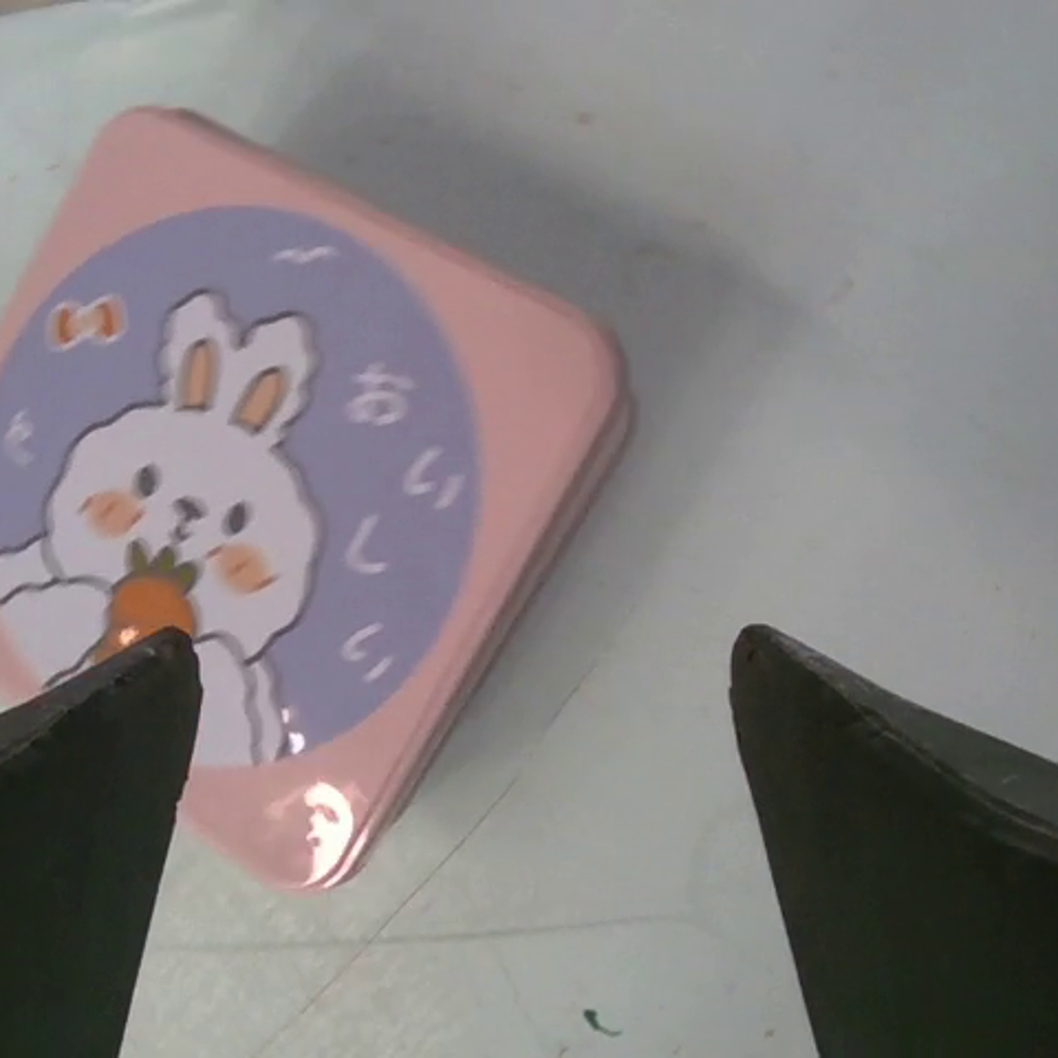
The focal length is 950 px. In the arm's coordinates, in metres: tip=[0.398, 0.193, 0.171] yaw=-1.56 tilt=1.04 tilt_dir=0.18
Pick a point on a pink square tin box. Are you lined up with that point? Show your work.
Pink square tin box: at (283, 430)
Spot straight below the gripper: (607, 648)
Gap right in the image ≈ -0.080 m
Gap up in the image ≈ 0.062 m
Image right, in the arm's axes = (cos(yaw), sin(yaw)) = (cos(-1.56), sin(-1.56)) = (0.011, -1.000)
Image up, in the arm's axes = (-sin(yaw), cos(yaw)) = (1.000, 0.011)
Move = gap right * image right + gap up * image up = -0.080 * (0.011, -1.000) + 0.062 * (1.000, 0.011) = (0.061, 0.081) m
New position = tip + move = (0.398, 0.193) + (0.061, 0.081) = (0.459, 0.274) m
Length of the move = sqrt(0.061^2 + 0.081^2) = 0.101 m
Lined up (within 0.02 m)? 0.101 >= 0.02, so no
